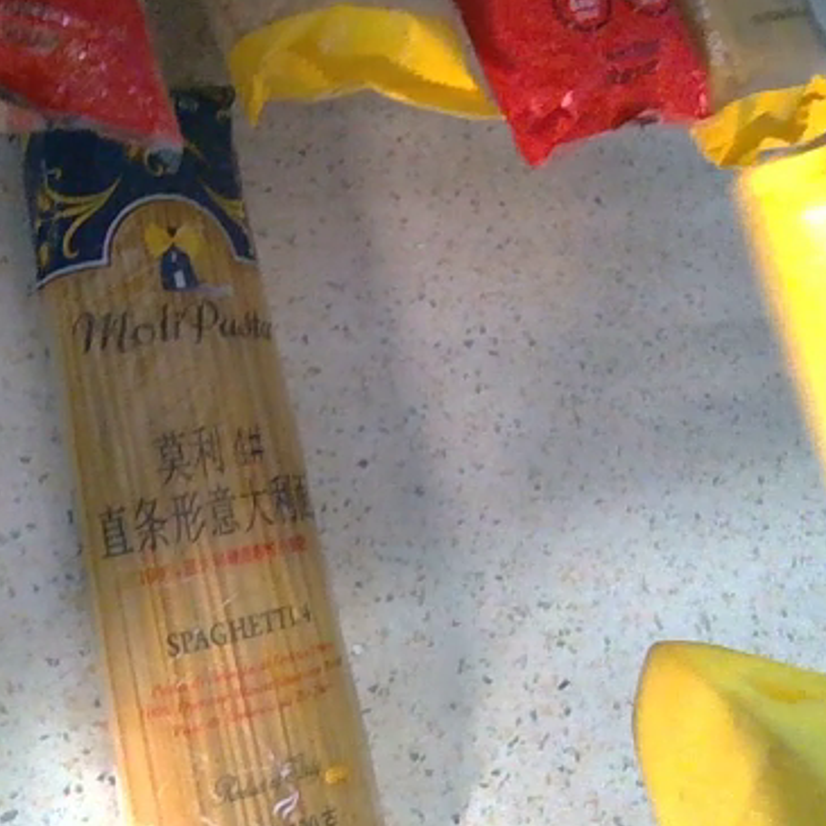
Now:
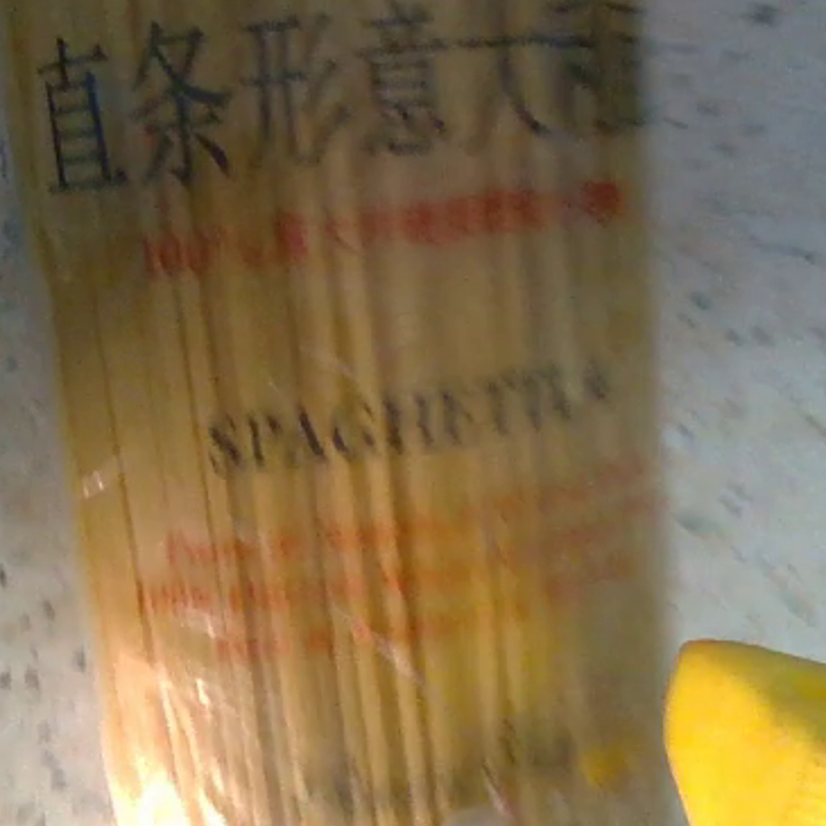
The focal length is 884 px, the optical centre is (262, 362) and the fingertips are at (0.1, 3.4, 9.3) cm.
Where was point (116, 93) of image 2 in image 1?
[128, 522]
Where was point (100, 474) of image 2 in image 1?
[121, 666]
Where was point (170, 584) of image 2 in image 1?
[154, 707]
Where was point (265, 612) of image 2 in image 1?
[192, 714]
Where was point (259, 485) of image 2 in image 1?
[186, 660]
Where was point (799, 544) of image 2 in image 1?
[426, 696]
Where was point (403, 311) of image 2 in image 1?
[231, 589]
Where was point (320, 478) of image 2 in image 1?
[208, 655]
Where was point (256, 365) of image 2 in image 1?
[181, 613]
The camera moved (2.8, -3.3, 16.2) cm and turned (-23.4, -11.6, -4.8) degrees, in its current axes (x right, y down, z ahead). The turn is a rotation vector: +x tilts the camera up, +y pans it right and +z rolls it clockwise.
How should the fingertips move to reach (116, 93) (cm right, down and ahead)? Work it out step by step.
Match in image 1: (128, 522)
Lens distortion: small
Without the rotation = (128, 522) rotated by (23.4, 11.6, 4.8) degrees = (312, 151)
Parallax in x = 312 - 116 = 196 px
Pixels from centre = 312 - 262 = 50 px
Depth = (focal length * move right - pixels from centre * move ahead) / parallax = (884 * 2.8 - 50 * 16.2) / 196 = (2475.2 - 810) / 196 = 1665.2 / 196 = 8.5 cm
Right of the camera = (x - centre x) * depth / focal length = (116 - 262) * 8.5 / 884 = -1.4 cm
Down from the camera = (y - centre y) * depth / focal length = (93 - 362) * 8.5 / 884 = -2.6 cm
From the fingertips = (right, down, depth) - fingertips = (-1.4, -2.6, 8.5) - (0.1, 3.4, 9.3) = (-1.5, -6.0, -0.8) cm
Between the fingers? no
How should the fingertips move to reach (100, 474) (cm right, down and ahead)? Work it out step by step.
Match in image 1: (121, 666)
Lens distortion: small
Without the rotation = (121, 666) rotated by (23.4, 11.6, 4.8) degrees = (297, 287)
Parallax in x = 297 - 100 = 197 px
Pixels from centre = 297 - 262 = 35 px
Depth = (focal length * move right - pixels from centre * move ahead) / parallax = (884 * 2.8 - 35 * 16.2) / 197 = (2475.2 - 567) / 197 = 1908.2 / 197 = 9.7 cm
Right of the camera = (x - centre x) * depth / focal length = (100 - 262) * 9.7 / 884 = -1.8 cm
Down from the camera = (y - centre y) * depth / focal length = (474 - 362) * 9.7 / 884 = 1.2 cm
From the fingertips = (right, down, depth) - fingertips = (-1.8, 1.2, 9.7) - (0.1, 3.4, 9.3) = (-1.9, -2.2, 0.4) cm
Between the fingers? maybe
